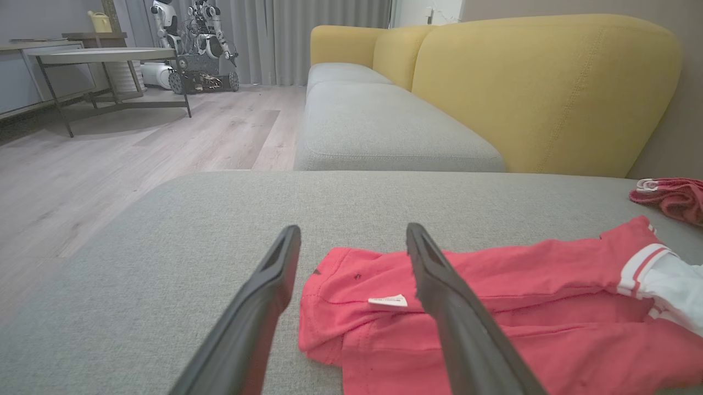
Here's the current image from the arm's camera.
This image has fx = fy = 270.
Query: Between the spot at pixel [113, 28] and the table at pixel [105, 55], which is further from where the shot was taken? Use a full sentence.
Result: Depth comparison of the table at pixel [105, 55] and the spot at pixel [113, 28]: the farther is the spot at pixel [113, 28].
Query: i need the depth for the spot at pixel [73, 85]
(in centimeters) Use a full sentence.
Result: The camera is separated from the spot at pixel [73, 85] by 183.4 centimeters.
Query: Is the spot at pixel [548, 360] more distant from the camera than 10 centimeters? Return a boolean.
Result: True
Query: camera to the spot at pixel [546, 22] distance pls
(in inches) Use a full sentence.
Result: The range from the camera to the spot at pixel [546, 22] is 26.7 inches.
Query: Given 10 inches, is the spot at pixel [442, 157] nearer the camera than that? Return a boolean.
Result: False
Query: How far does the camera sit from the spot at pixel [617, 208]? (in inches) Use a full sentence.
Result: From where the picture was taken, the spot at pixel [617, 208] is about 15.6 inches away.
